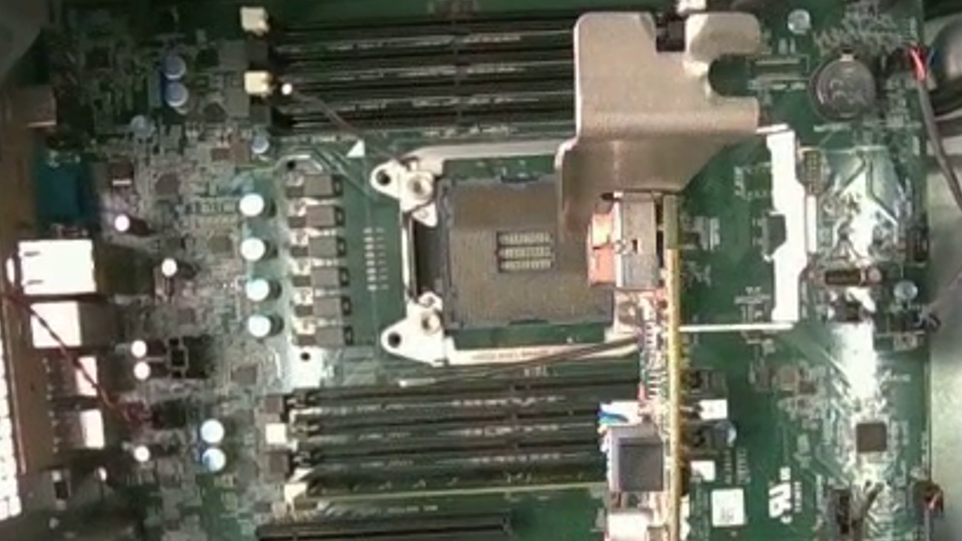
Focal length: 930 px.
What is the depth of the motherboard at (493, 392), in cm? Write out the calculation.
Real size: about 29.9 cm
Edge pixels: (62, 420), (924, 365)
Apparent size = sqrt((924 - 62)^2 + (420 - 365)^2) = 864 px
Depth = focal length * real size / apparent size = 930 * 29.9 / 864 = 32.2 cm
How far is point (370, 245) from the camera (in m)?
0.321
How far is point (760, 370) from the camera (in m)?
0.330
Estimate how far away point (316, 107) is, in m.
0.315
